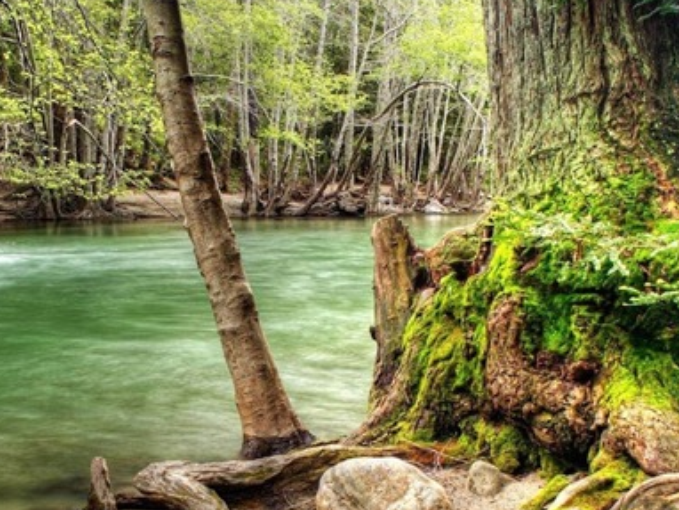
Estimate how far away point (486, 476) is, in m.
3.709
